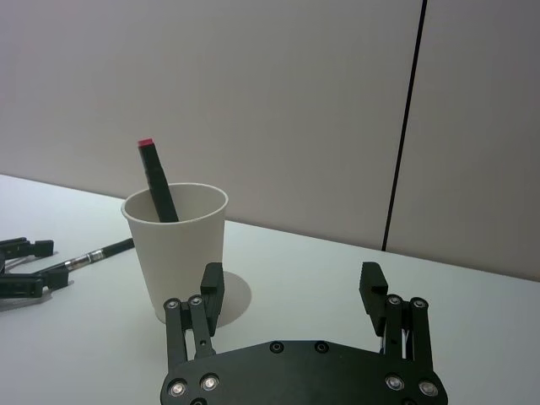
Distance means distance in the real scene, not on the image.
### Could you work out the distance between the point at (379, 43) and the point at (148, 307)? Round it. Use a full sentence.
The estimated distance from the point at (148, 307) to the point at (379, 43) is 0.36 m.

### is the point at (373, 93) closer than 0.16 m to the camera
no

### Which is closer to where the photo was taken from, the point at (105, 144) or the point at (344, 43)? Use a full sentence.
Of the point at (105, 144) and the point at (344, 43), the shallower in depth is the point at (344, 43).

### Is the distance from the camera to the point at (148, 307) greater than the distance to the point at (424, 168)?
no

